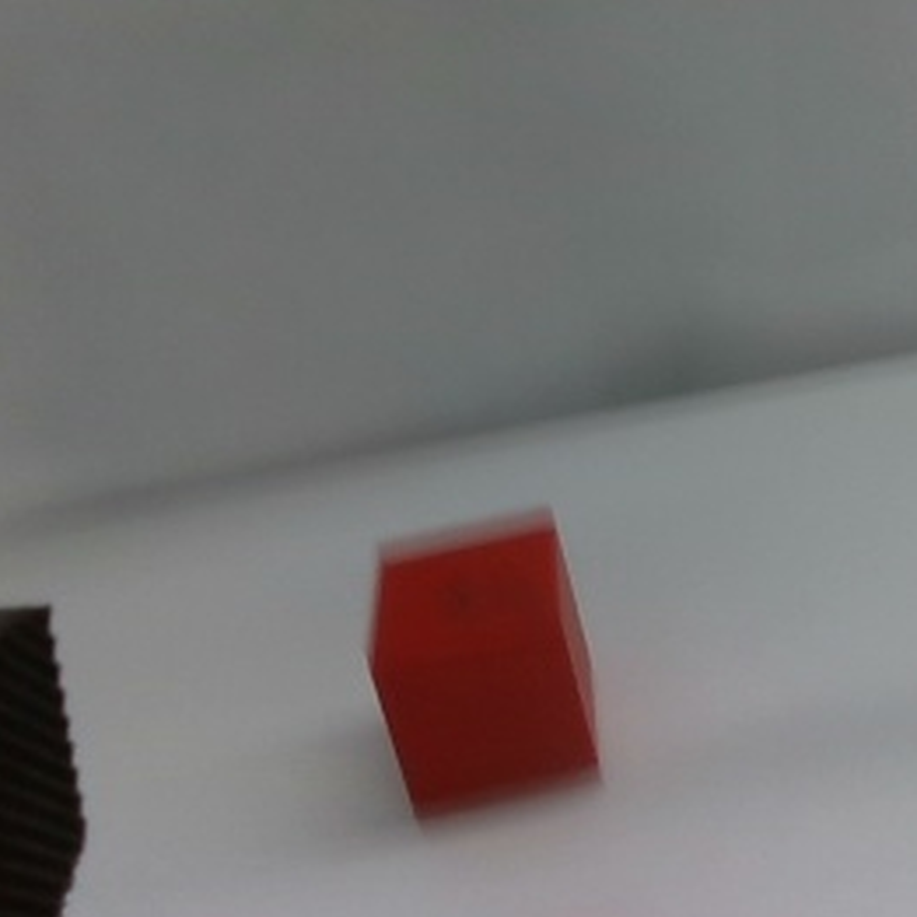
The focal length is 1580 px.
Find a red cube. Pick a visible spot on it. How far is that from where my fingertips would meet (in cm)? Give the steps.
Where the fingertips would meet: at (716, 708), depth: about 11.9 cm
Red cube: at (491, 663), depth: about 39.7 cm
Forward = object depth - fingertip depth = 39.7 - 11.9 = 27.8 cm
Right of the fingertips: about -4.1 cm
Down from the fingertips: about 6.3 cm
Total distance = sqrt(forward^2 + right^2 + down^2) = sqrt(27.8^2 + (-4.1)^2 + 6.3^2) = 28.8 cm
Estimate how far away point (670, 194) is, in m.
0.582
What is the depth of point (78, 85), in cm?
55.7
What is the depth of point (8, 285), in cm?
58.6
